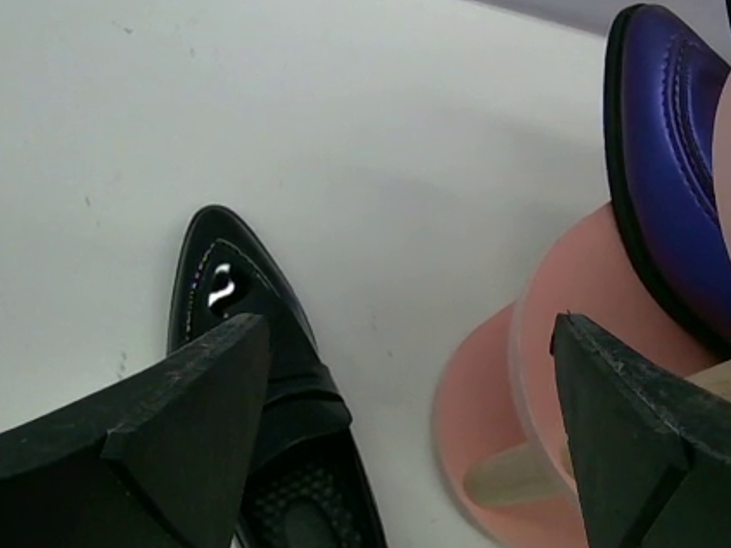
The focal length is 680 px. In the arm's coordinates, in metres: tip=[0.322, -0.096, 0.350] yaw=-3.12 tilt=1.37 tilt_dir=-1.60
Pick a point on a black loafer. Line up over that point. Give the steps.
Black loafer: pixel (311, 536)
Spot straight below the gripper: (306, 494)
Gap right in the picture ≈ 0.006 m
Gap up in the picture ≈ -0.023 m
Picture right, in the arm's axes = (cos(yaw), sin(yaw)) = (cos(-3.12), sin(-3.12)) = (-1.000, -0.022)
Picture up, in the arm's axes = (-sin(yaw), cos(yaw)) = (0.022, -1.000)
Move = gap right × picture right + gap up × picture up = 0.006 × (-1.000, -0.022) + (-0.023) × (0.022, -1.000) = (-0.007, 0.023) m
Target = tip + move = (0.322, -0.096) + (-0.007, 0.023) = (0.315, -0.073) m
Distance to move = √((-0.007)² + 0.023²) = 0.024 m
Lined up already (within 0.02 m)? 0.024 ≥ 0.02, so no
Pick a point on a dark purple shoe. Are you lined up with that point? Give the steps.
Dark purple shoe: pixel (664, 76)
Spot straight below the gripper: (306, 494)
Gap right in the picture ≈ 0.143 m
Gap up in the picture ≈ 0.174 m
Picture right, in the arm's axes = (cos(yaw), sin(yaw)) = (cos(-3.12), sin(-3.12)) = (-1.000, -0.022)
Picture up, in the arm's axes = (-sin(yaw), cos(yaw)) = (0.022, -1.000)
Move = gap right × picture right + gap up × picture up = 0.143 × (-1.000, -0.022) + 0.174 × (0.022, -1.000) = (-0.139, -0.177) m
Target = tip + move = (0.322, -0.096) + (-0.139, -0.177) = (0.183, -0.273) m
Distance to move = √((-0.139)² + (-0.177)²) = 0.225 m
Lined up (within 0.02 m)? 0.225 ≥ 0.02, so no
